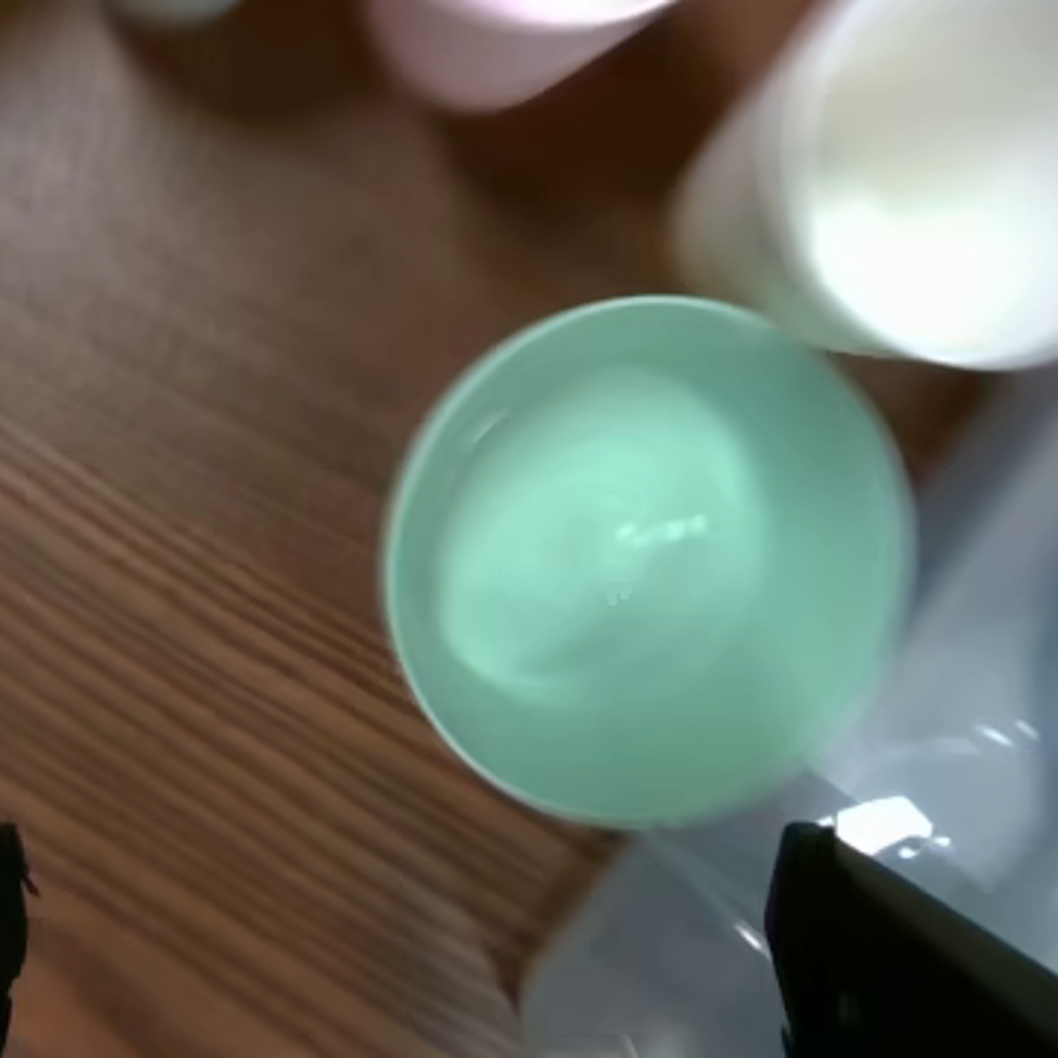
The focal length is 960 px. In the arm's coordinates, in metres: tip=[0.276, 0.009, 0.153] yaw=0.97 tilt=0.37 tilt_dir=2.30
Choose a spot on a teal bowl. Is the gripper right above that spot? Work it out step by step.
Teal bowl: at (648, 533)
Where the gripper would land: (345, 596)
Offset right in the picture ≈ 0.081 m
Offset up in the picture ≈ 0.018 m
Picture right, in the arm's axes = (cos(yaw), sin(yaw)) = (cos(0.97), sin(0.97)) = (0.565, 0.825)
Picture up, in the arm's axes = (-sin(yaw), cos(yaw)) = (-0.825, 0.565)
Move = offset right · picture right + offset up · picture up = 0.081 · (0.565, 0.825) + 0.018 · (-0.825, 0.565) = (0.031, 0.077) m
Target = tip + move = (0.276, 0.009) + (0.031, 0.077) = (0.307, 0.086) m
Distance to move = √(0.031² + 0.077²) = 0.083 m
Lined up (within 0.02 m)? 0.083 ≥ 0.02, so no
